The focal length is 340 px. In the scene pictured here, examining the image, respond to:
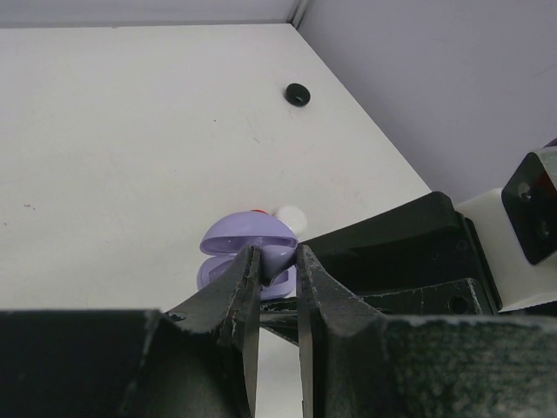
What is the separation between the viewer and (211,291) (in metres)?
0.093

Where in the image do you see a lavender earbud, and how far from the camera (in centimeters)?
(280, 259), 14.9 centimeters

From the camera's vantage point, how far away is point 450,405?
28 mm

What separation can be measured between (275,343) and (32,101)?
1.415 feet

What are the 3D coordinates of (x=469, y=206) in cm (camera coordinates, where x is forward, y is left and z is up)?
(18.1, -10.2, 0.3)

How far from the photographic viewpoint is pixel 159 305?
0.366 metres

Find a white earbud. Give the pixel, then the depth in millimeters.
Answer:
(287, 214), 472 millimeters

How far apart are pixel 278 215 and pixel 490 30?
18.15 inches

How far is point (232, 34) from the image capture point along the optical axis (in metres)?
0.681

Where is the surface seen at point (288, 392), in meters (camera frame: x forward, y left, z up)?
(0.371, -0.011, -0.197)

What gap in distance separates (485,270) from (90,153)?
0.440 meters

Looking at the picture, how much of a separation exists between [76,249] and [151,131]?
0.197 metres

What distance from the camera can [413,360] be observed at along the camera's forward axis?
1.21 inches

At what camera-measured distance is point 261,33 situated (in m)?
0.721

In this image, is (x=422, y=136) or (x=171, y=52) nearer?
(x=171, y=52)

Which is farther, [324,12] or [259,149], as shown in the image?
[324,12]

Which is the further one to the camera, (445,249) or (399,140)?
(399,140)

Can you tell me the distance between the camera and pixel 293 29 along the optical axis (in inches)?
30.81

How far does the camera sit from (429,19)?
0.606 m
